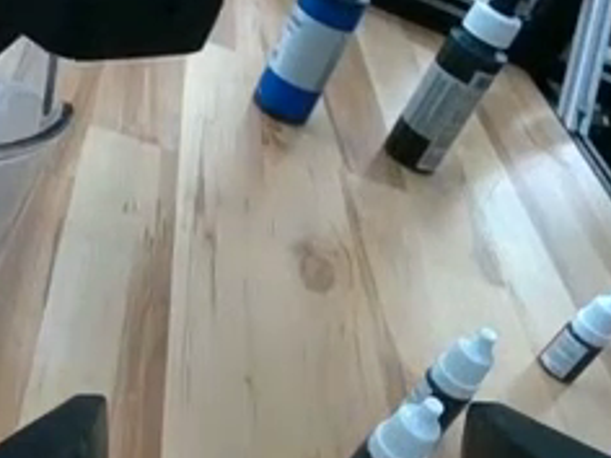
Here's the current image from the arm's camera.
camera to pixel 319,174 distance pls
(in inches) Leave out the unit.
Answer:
17.3
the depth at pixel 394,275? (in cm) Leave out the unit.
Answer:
39.4
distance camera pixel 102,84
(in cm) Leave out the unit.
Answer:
41.6
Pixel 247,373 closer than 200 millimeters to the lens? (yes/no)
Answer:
no
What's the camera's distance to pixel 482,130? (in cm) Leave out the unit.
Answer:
60.1
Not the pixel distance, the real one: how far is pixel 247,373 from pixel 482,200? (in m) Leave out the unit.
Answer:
0.254
